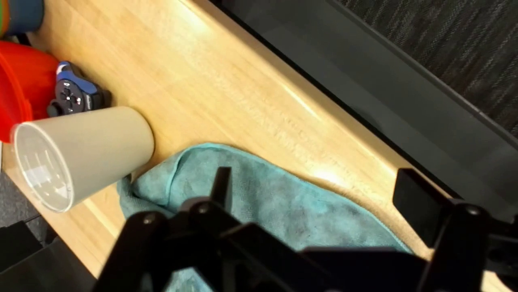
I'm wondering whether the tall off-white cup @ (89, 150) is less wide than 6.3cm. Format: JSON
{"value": false}

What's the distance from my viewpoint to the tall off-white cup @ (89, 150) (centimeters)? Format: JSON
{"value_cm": 30.1}

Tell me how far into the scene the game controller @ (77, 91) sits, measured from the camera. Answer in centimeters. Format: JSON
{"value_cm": 36.5}

